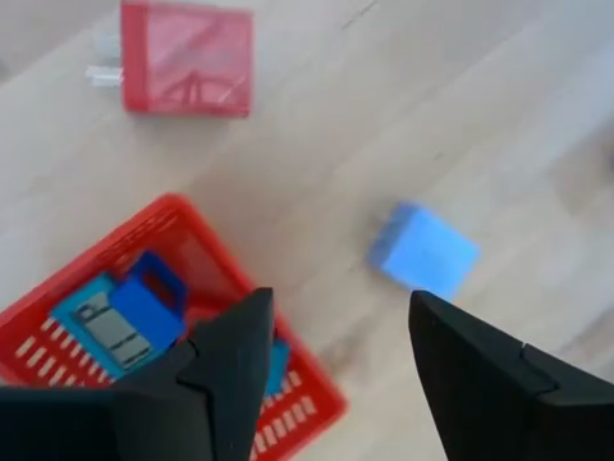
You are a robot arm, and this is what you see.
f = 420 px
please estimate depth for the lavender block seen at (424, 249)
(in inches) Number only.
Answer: 10.1
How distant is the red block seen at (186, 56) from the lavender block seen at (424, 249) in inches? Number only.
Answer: 6.7
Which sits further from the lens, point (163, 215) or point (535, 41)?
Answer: point (535, 41)
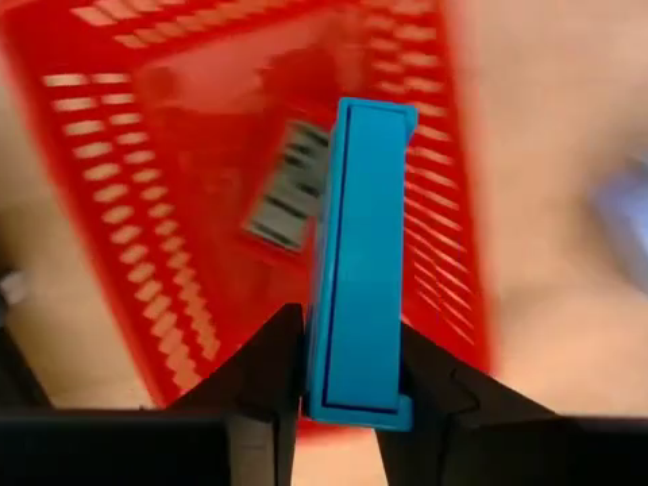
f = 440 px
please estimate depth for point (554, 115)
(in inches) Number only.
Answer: 6.9
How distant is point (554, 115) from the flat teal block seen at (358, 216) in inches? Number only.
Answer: 5.4
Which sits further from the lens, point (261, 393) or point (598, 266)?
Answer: point (598, 266)
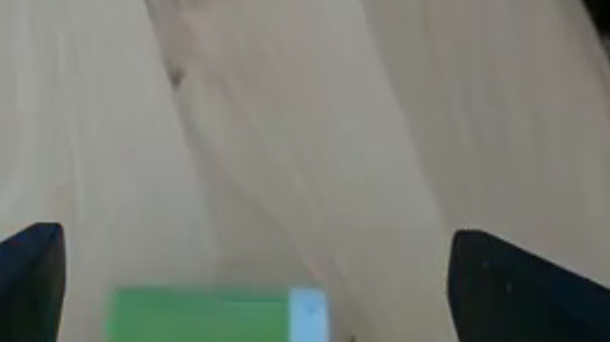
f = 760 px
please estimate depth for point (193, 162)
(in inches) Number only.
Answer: 6.6
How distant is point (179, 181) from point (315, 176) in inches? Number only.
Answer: 1.2
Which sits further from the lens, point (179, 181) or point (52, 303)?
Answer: point (179, 181)
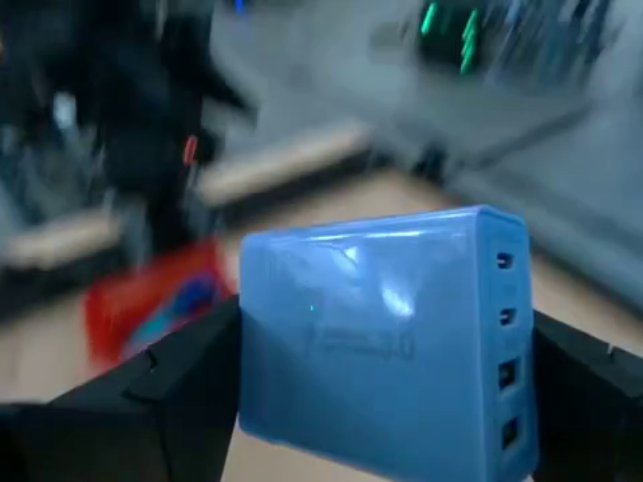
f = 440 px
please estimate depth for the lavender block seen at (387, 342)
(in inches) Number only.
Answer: 3.0
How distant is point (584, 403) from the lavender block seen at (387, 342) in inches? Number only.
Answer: 1.3
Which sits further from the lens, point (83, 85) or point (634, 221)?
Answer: point (634, 221)
